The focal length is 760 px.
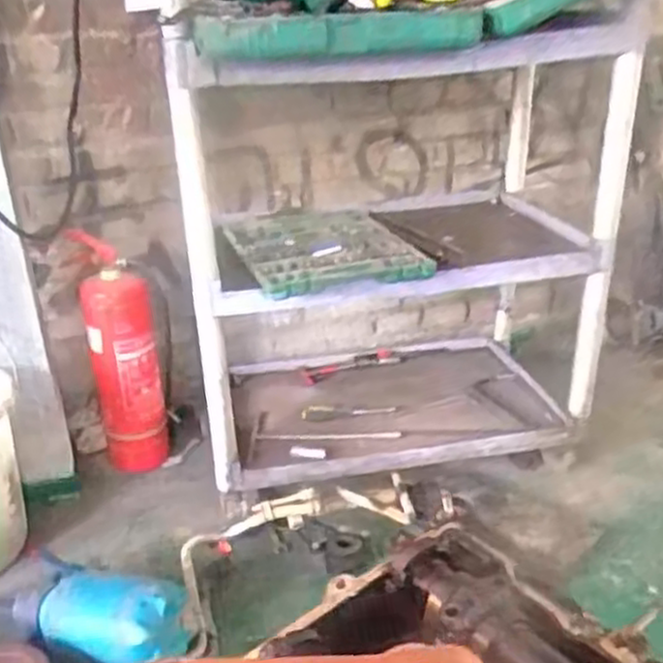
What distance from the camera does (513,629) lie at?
1.259 ft

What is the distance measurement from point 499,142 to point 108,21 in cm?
85.7

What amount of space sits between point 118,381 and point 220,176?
515mm

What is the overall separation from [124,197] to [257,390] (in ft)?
1.585

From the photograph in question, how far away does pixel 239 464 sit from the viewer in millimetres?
1342

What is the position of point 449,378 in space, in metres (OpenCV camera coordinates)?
(0.242, 0.103, 1.592)

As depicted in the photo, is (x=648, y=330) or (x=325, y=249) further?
(x=648, y=330)

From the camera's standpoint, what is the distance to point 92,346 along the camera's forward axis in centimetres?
135.9

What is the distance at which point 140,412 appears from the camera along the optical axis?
4.649 ft

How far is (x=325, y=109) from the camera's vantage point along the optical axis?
5.573ft

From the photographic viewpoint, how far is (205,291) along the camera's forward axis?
3.854ft

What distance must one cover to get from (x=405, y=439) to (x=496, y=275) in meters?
0.344

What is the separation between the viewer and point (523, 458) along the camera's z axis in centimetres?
149.5

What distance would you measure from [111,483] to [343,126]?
88.9 cm

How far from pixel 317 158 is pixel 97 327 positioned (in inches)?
24.78

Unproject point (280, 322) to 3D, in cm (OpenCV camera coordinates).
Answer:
(-11.8, -1.5, 172.9)

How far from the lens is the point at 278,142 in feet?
5.483

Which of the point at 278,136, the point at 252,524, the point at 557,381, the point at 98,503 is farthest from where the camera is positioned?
the point at 557,381

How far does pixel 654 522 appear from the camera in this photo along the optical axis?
1289 millimetres

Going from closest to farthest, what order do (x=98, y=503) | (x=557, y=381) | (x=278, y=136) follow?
(x=98, y=503), (x=278, y=136), (x=557, y=381)

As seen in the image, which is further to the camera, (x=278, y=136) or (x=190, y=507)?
(x=278, y=136)

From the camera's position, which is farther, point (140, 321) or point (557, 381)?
point (557, 381)

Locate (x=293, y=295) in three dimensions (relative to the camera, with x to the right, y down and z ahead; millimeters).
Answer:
(-59, -51, 1174)
